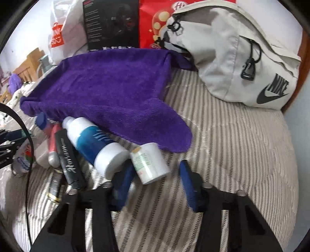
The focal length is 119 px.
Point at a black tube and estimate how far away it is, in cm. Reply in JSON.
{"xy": [67, 157], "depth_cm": 10.4}
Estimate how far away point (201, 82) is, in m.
0.218
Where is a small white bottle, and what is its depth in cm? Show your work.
Position in the image: (149, 162)
Edge pixels: (134, 169), (163, 155)
Span in the image = √((163 - 134)² + (169 - 155)²) = 32 px
Real span ≈ 2.8 cm
Distance from the camera = focal length · real span / span in the image = 119 · 2.8 / 32 = 10.4 cm
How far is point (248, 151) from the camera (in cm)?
13.6
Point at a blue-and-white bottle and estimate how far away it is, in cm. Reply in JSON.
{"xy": [96, 143], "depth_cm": 9.8}
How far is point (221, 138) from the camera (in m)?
0.147
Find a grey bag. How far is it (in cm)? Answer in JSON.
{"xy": [242, 62], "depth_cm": 12.0}
